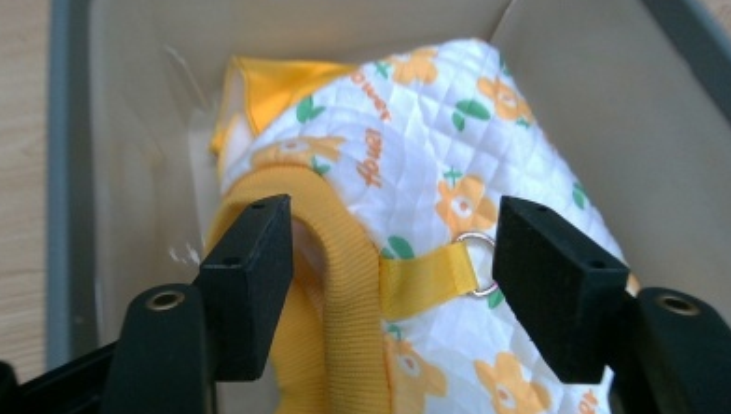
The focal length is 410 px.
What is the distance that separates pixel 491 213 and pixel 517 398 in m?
0.07

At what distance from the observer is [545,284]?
0.262ft

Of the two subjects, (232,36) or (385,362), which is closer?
(385,362)

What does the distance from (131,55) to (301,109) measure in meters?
0.06

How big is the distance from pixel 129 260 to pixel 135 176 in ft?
0.12

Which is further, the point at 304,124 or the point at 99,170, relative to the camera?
the point at 304,124

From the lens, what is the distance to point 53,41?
107 mm

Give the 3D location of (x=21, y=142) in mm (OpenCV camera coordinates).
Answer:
(-173, -32, 198)

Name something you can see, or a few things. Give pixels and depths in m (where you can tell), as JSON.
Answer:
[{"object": "metal ring", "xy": [478, 260]}, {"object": "bin", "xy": [73, 118], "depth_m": 0.101}, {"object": "quilted bag", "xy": [444, 185], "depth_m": 0.165}]

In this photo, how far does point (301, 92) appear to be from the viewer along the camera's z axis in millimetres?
186

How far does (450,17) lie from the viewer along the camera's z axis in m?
0.20

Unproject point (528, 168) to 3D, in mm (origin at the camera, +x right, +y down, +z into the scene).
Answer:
(64, -15, 161)

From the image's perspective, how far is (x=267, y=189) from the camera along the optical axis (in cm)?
12.2

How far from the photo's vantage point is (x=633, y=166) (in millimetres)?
164

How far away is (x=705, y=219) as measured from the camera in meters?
0.14

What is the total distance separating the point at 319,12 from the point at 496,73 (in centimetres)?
8.3

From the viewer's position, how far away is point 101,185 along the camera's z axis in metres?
0.10

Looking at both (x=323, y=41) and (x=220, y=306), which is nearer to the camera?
(x=220, y=306)
